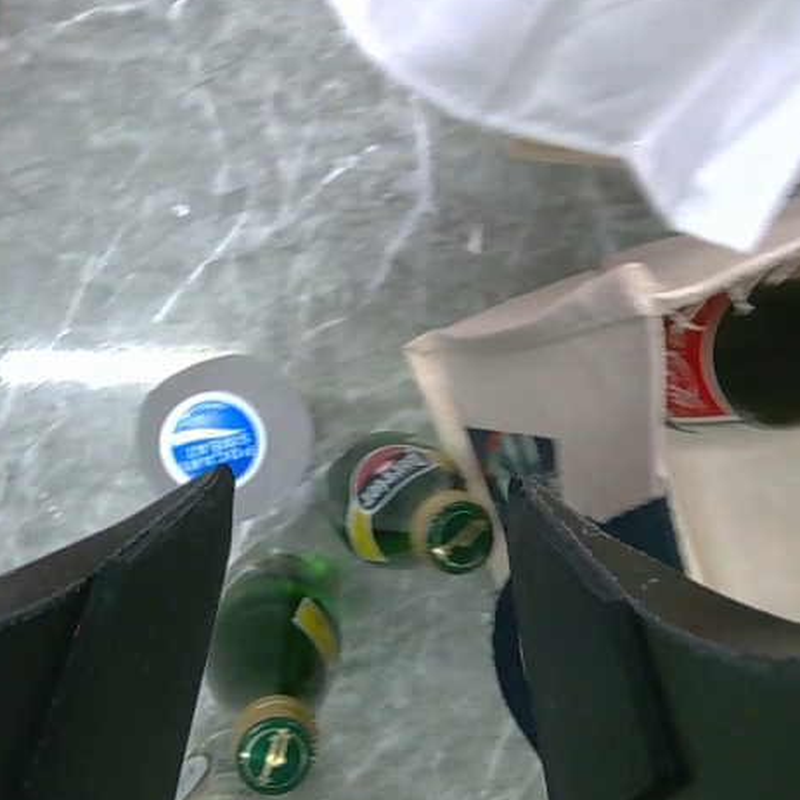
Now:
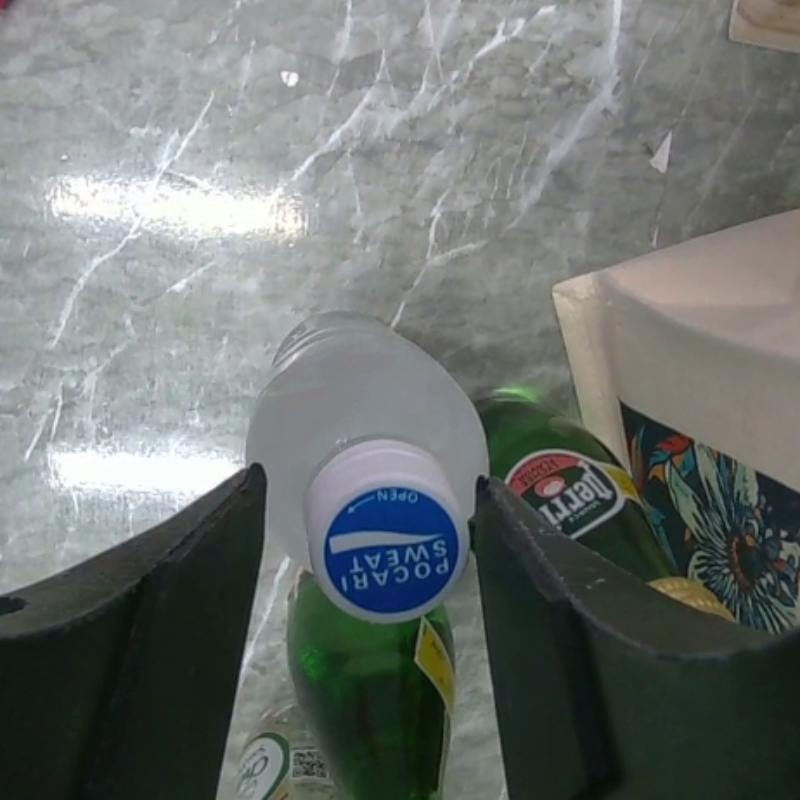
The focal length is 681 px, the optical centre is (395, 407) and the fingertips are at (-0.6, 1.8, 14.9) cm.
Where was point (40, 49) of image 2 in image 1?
out of view
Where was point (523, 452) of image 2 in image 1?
[368, 452]
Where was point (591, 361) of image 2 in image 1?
[442, 402]
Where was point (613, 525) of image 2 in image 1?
[423, 480]
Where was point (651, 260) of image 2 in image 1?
[475, 317]
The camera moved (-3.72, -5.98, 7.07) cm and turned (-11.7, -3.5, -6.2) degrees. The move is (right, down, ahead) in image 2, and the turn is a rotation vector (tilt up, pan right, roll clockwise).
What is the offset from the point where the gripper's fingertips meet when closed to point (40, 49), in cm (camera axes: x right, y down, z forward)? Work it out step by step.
Match in image 1: out of view, so can't triangulate
Depth ≈ 28.2 cm
Right of the camera ≈ -14.9 cm
Down from the camera ≈ -15.1 cm
Offset = (right, down, depth) − fingertips = (-14.9, -15.1, 28.2) − (-0.6, 1.8, 14.9) = (-14.3, -16.9, 13.3) cm
Is that point where the fingertips would close? no
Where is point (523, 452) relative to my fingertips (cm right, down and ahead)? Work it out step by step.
Match in image 1: (368, 452)
Lens distortion: small
Without the rotation = (368, 452) rotated by (11.7, 3.5, 6.2) degrees = (412, 312)
Disparity in y = 312 − 452 = -140 px
Pixels from centre = 312 − 407 = -95 px
Depth = (focal length × move down − pixels from centre × move ahead) ÷ disparity = (681 × (-5.98) − (-95) × 7.07) ÷ (-140) = (-4072.38 − (-671.65)) ÷ (-140) = -3400.73 ÷ (-140) = 24.3 cm
Right of the camera = (x − centre x) × depth ÷ focal length = (523 − 395) × 24.3 ÷ 681 = 4.6 cm
Down from the camera = (y − centre y) × depth ÷ focal length = (452 − 407) × 24.3 ÷ 681 = 1.6 cm
Offset = (right, down, depth) − fingertips = (4.6, 1.6, 24.3) − (-0.6, 1.8, 14.9) = (5.2, -0.2, 9.4) cm
Is that point where the fingertips would close? no
